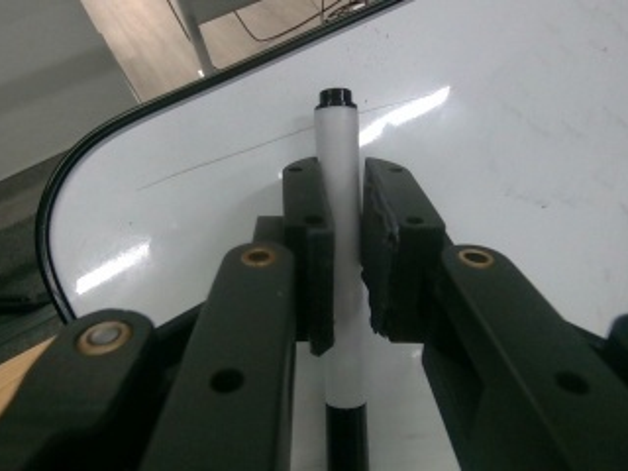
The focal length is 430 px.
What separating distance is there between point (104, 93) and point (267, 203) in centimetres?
137.7

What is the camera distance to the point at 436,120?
4.89 inches

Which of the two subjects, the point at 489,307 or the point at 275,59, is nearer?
the point at 489,307

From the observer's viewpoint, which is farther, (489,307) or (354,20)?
(354,20)

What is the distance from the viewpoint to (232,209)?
11.0 centimetres

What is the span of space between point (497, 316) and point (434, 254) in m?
0.02

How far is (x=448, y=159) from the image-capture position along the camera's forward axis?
0.12 m

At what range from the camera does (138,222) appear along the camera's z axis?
105 millimetres

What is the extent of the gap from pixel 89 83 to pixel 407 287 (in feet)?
4.58

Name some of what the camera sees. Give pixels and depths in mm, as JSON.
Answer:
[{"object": "marker", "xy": [338, 185], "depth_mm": 107}]

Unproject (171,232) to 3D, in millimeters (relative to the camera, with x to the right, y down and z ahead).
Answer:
(-36, -1, 107)

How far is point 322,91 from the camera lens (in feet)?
0.37

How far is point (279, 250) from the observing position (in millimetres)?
81

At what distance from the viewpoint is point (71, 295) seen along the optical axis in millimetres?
101

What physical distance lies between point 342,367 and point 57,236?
7.6 cm

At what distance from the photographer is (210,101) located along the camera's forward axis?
111mm

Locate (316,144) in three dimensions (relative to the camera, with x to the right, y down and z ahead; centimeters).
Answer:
(0.1, -2.3, 10.9)

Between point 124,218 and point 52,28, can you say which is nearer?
point 124,218
